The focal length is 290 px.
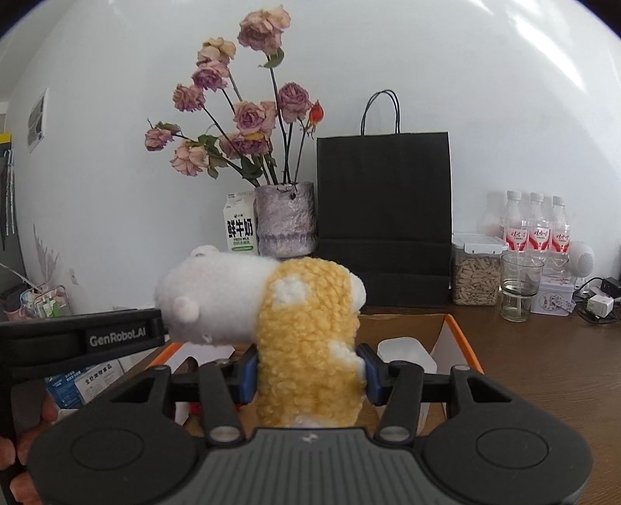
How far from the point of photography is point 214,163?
52.2cm

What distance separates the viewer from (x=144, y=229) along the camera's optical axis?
864mm

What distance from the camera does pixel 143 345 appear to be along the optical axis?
120mm

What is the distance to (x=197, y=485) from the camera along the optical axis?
1.53 inches

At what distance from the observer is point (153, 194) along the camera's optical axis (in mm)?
805

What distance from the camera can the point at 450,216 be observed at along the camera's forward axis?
0.457 metres

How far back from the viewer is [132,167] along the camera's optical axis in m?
0.800

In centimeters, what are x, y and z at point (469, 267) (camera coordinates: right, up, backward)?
(29.7, 2.5, -48.5)

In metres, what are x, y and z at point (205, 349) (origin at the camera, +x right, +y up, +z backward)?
(-0.141, -0.091, -0.359)

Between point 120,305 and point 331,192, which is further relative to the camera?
point 120,305

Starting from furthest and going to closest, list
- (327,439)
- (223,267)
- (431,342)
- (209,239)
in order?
(209,239)
(431,342)
(223,267)
(327,439)

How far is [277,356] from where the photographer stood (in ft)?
0.380

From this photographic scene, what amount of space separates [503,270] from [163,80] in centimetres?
105.1

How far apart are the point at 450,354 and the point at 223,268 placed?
10.74 inches

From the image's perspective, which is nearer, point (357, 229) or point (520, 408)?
point (520, 408)

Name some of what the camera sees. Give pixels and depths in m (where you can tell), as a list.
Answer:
- plush toy (303, 330): 0.121 m
- empty glass (519, 286)
- brown table (543, 350): 0.330 m

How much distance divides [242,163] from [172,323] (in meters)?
0.491

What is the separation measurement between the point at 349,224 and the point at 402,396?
1.595 feet
